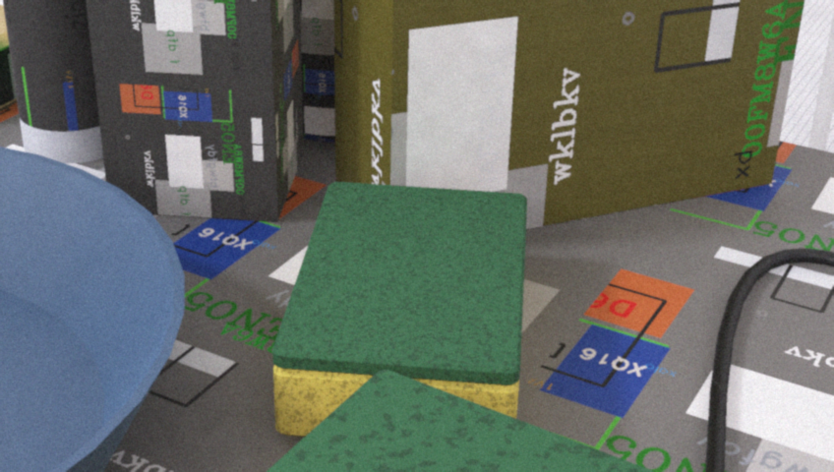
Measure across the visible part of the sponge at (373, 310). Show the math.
Physical size ≈ 7.2 cm
Edge pixels: (287, 307), (521, 317)
Size in the image = √((521 - 287)² + (317 - 307)²) = 234 px
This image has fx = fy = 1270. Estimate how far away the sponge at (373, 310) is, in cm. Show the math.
Depth = focal length × physical size / size in the image = 1270 × 7.2 / 234 = 39.1 cm
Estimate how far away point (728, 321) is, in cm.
43.5
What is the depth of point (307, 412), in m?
0.38
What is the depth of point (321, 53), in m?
0.54
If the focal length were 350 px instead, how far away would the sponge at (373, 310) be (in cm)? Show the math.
Depth = focal length × physical size / size in the image = 350 × 7.2 / 234 = 10.8 cm
